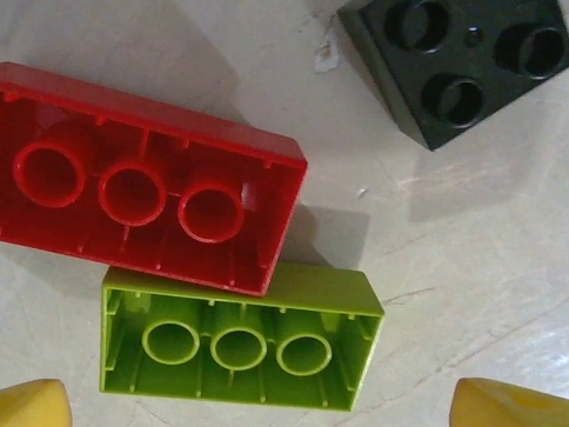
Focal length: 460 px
**How far back from the lens is the point at 132,173?
[A] 9.6 cm [B] 5.3 cm**
A

**Could you figure out which of the centre-frame lime-green brick seen at 239,340 and the red brick seen at 127,181 is farther away?
[A] the centre-frame lime-green brick [B] the red brick**
A

**Tell me the distance from the viewpoint to the point at 362,331.
[A] 11.2 cm [B] 5.2 cm**
A

